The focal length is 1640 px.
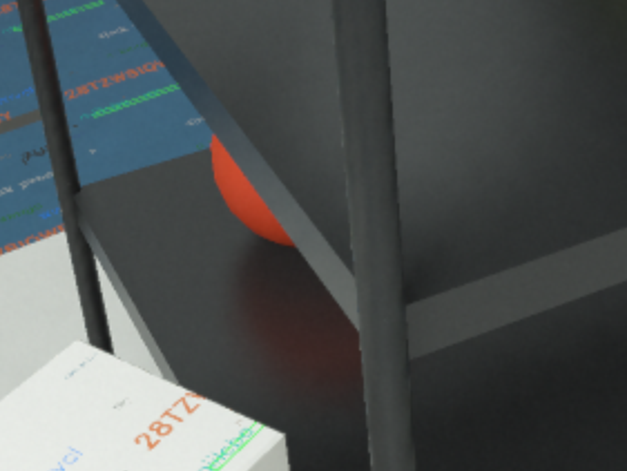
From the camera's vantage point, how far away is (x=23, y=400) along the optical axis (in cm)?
32.2

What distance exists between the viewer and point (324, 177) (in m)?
0.329

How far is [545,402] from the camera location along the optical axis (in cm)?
48.4

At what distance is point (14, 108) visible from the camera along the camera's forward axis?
271.3cm

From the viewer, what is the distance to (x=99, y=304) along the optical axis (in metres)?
0.622

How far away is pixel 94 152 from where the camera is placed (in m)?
2.588

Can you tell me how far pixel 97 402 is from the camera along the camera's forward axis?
0.319 m
